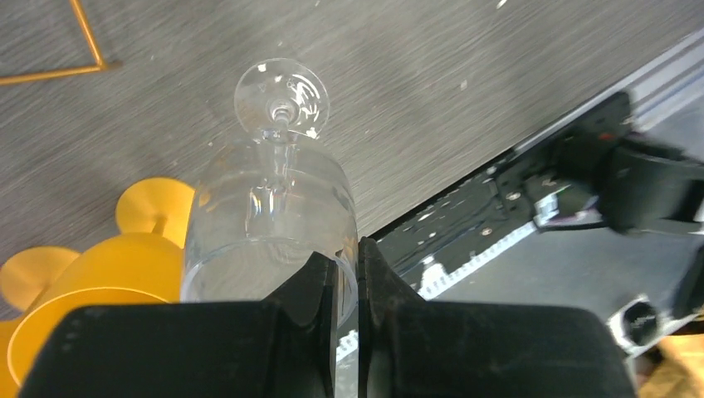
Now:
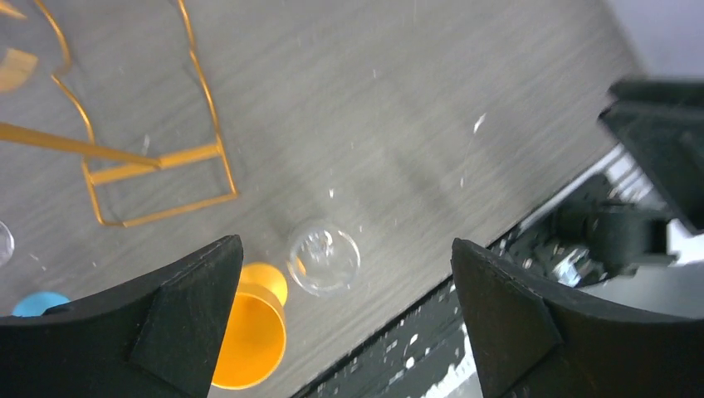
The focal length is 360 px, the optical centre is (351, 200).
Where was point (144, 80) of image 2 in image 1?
out of view
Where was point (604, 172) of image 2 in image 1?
[629, 89]
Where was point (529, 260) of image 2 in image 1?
[517, 194]
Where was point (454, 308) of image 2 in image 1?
[420, 239]
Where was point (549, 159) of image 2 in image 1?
[577, 64]
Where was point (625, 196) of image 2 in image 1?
[640, 122]
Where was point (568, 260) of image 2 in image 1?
[553, 195]
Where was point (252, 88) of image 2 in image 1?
out of view
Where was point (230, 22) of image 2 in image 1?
out of view
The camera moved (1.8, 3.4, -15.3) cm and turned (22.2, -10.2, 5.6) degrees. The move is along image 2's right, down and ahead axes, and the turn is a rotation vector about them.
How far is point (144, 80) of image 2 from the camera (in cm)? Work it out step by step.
Match in image 1: out of view, so can't triangulate
Depth ≈ 44.5 cm
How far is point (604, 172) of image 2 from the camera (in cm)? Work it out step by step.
Match in image 1: (629, 89)
Lens distortion: small
With the camera's turn undone = (629, 89) rotated by (-22.2, 10.2, -5.6) degrees = (718, 193)
Shift in x = 718 - 604 = 114 px
Pixels from centre = 718 - 351 = 367 px
Depth = (focal length · move right - pixels from centre · move ahead) / shift = (360 · 1.8 - 367 · (-15.3)) / 114 = (648 - (-5615.1)) / 114 = 6263.1 / 114 = 54.9 cm
